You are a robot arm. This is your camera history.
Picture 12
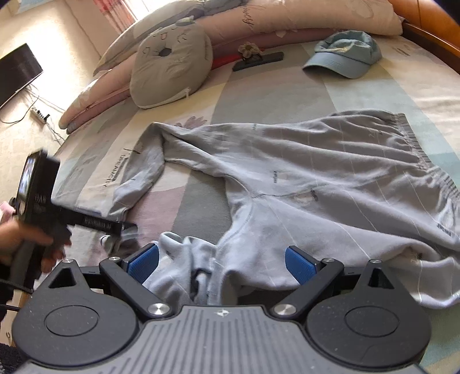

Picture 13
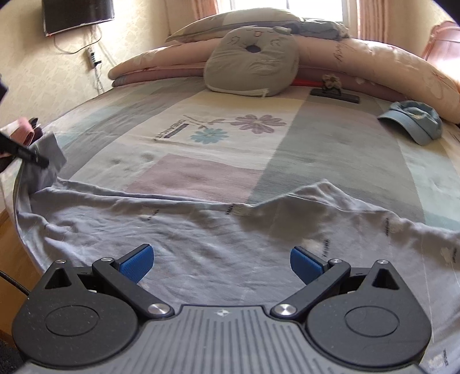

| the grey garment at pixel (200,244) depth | 20.5 cm |
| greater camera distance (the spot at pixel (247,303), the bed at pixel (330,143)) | The bed at pixel (330,143) |
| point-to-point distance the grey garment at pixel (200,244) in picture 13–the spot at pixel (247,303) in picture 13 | 7.4 cm |
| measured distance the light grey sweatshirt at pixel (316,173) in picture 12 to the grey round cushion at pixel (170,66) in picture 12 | 55.9 cm |
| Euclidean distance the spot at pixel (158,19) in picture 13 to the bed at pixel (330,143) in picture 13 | 266.3 cm |
